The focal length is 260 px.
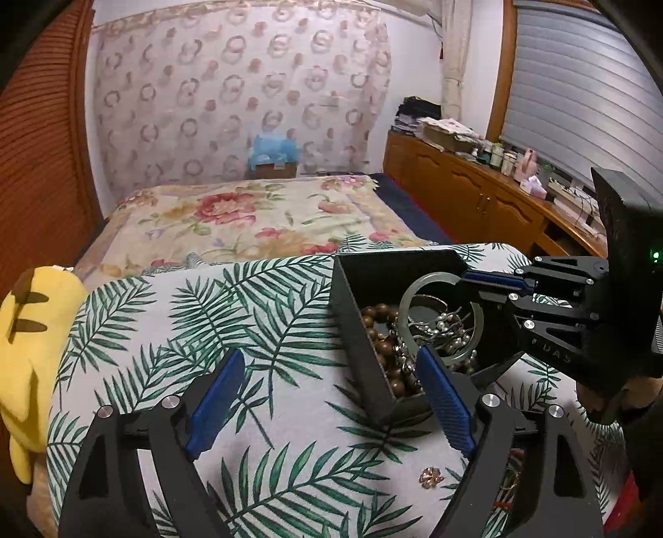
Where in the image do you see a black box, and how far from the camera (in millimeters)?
(361, 332), 162 millimeters

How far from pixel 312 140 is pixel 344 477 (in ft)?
6.850

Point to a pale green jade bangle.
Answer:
(408, 298)

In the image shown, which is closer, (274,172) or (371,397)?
(371,397)

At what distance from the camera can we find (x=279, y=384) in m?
0.178

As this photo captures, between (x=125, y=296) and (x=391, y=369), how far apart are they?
0.913 ft

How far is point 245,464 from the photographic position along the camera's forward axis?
0.129 meters

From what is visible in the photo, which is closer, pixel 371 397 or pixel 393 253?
pixel 371 397

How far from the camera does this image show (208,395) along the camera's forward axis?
7.7 centimetres

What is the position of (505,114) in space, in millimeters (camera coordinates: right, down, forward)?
(1296, -1253, 1252)

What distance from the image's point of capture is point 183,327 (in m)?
0.202

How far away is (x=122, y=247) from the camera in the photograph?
25.50 inches

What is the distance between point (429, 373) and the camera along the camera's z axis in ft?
0.330

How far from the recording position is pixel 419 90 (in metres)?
1.675

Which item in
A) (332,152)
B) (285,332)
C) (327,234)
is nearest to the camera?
(285,332)

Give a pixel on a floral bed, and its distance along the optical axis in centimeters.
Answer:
(257, 219), 92.7 centimeters

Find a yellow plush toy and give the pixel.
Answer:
(29,343)

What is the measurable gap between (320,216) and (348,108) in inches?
52.11

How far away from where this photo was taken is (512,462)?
127mm

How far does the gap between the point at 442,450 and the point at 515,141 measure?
2032 millimetres

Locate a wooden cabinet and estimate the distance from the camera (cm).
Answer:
[476,194], 128.7 cm

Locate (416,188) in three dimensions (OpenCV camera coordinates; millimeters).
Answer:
(653, -717, 1800)
